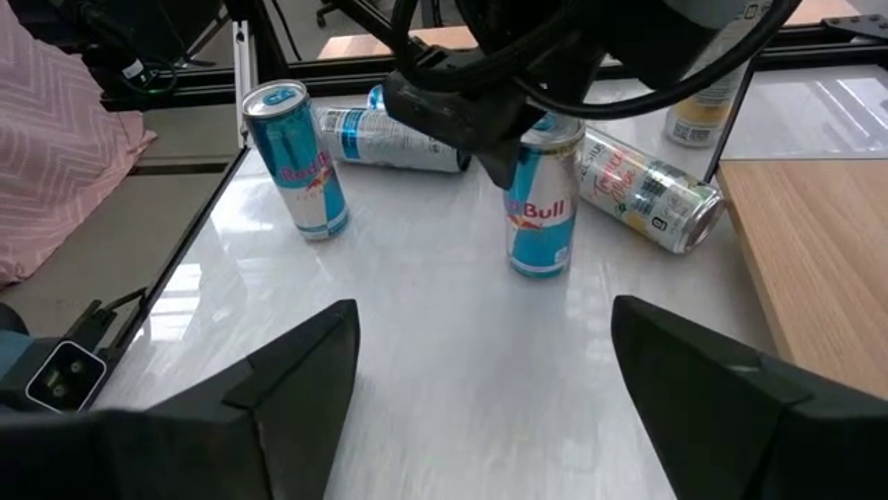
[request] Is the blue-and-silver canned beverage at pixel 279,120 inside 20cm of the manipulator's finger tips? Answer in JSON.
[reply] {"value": false}
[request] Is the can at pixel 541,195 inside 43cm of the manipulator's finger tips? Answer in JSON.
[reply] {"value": true}
